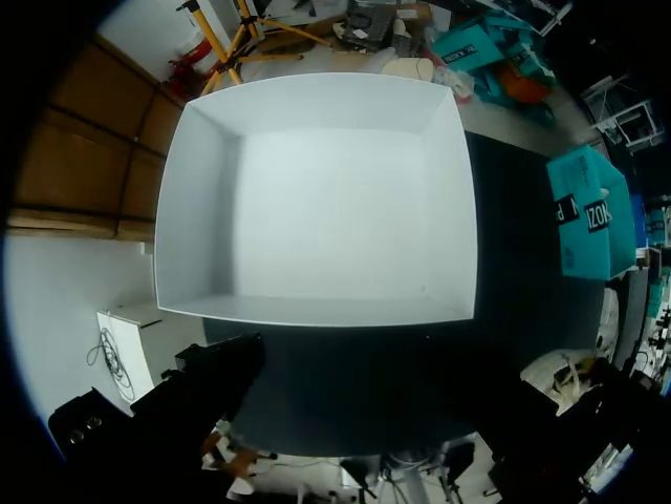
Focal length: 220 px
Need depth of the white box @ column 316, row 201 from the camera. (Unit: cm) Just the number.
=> 34.2
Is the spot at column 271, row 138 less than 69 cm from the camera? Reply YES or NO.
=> YES
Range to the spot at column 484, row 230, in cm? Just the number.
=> 34.4
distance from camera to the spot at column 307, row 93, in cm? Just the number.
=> 24.0
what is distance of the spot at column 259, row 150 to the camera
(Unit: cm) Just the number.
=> 34.1
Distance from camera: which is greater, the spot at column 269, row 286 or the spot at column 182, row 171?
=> spot at column 269, row 286
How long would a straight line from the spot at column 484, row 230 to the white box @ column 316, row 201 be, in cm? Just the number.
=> 30.5
